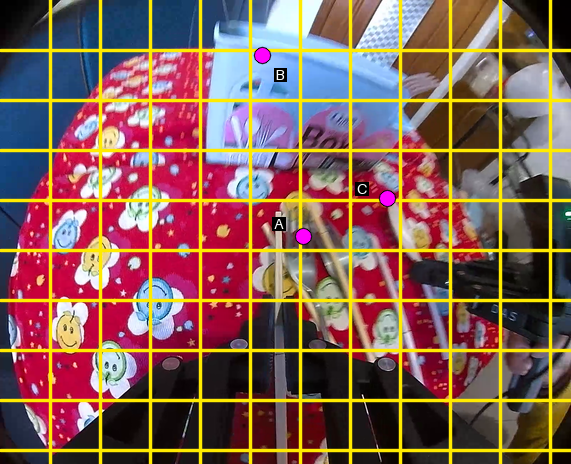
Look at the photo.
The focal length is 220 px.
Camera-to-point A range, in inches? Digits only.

6.5

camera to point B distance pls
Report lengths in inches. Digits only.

3.6

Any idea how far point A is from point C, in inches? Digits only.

4.5

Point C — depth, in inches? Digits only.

8.3

